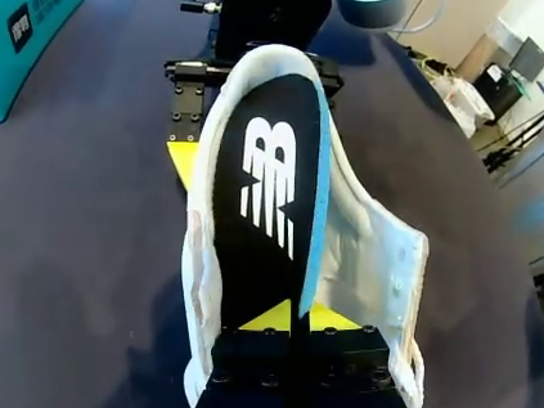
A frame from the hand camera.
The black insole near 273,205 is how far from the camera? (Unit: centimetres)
10.8 centimetres

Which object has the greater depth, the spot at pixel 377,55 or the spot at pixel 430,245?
The spot at pixel 377,55

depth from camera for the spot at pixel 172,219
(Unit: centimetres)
19.4 centimetres

